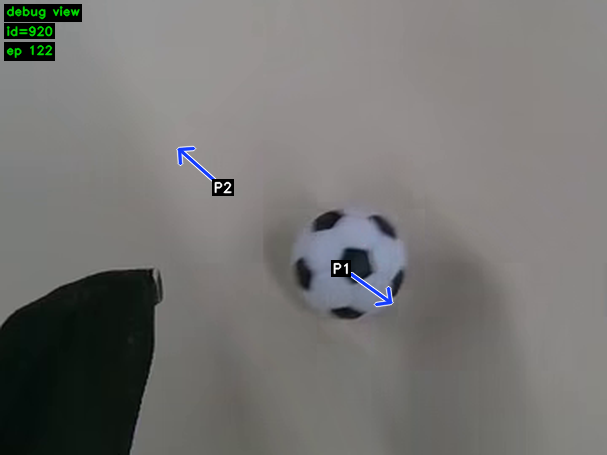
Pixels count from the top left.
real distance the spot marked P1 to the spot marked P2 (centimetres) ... 6.0
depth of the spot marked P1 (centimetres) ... 13.1
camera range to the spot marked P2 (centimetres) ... 15.4
